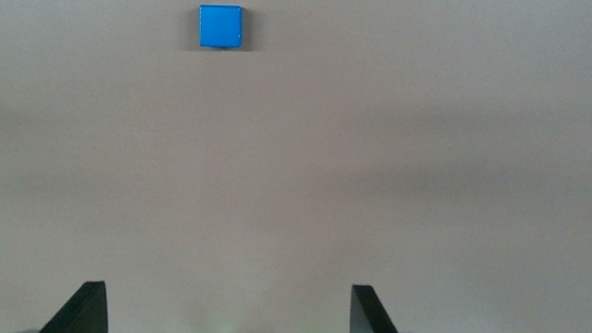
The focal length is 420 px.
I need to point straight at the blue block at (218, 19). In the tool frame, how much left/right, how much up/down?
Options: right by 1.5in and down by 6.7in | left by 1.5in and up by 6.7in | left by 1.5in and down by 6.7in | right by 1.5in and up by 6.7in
left by 1.5in and up by 6.7in
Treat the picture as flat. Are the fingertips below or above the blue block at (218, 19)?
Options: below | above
below
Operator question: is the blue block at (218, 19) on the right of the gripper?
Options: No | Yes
No
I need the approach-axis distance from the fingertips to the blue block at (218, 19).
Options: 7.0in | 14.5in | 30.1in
14.5in
